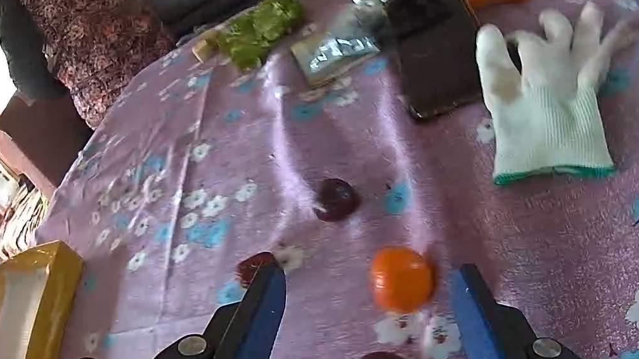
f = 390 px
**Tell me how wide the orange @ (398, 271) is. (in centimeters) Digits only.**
3.1

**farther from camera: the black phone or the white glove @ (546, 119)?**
black phone

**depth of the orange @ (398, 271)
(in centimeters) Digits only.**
18.8

